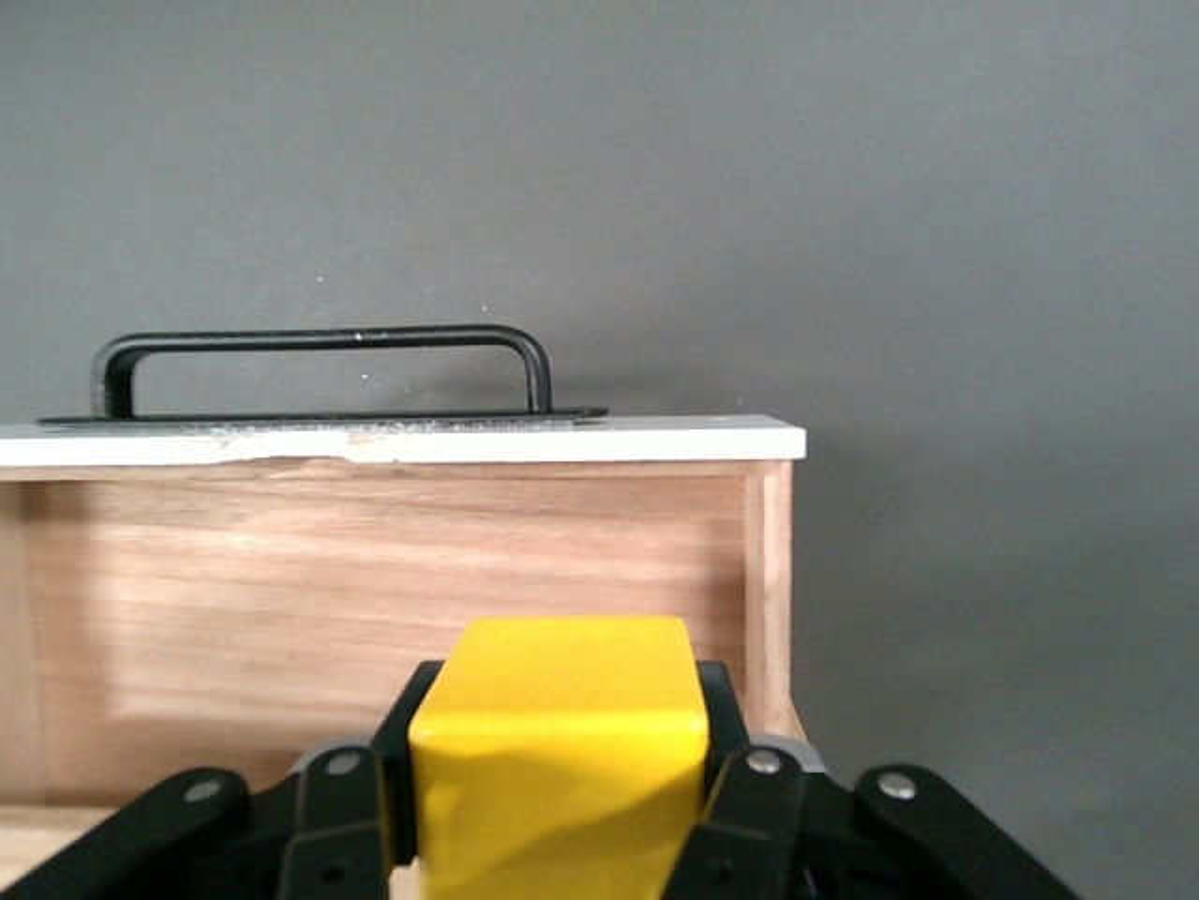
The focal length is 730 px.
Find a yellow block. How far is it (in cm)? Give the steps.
Pixel: (559, 730)
Edges: (414, 758), (703, 758)
Size in pixels = 703 - 414 = 289 px
Physical size ≈ 4.7 cm
Depth = focal length * physical size / size in pixels = 730 * 4.7 / 289 = 11.9 cm
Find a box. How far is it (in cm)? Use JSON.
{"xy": [227, 595], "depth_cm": 29.1}
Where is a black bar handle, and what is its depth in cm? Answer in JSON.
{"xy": [115, 364], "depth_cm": 27.1}
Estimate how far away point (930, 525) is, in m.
0.40
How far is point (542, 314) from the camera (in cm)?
39.3
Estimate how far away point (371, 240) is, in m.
0.39
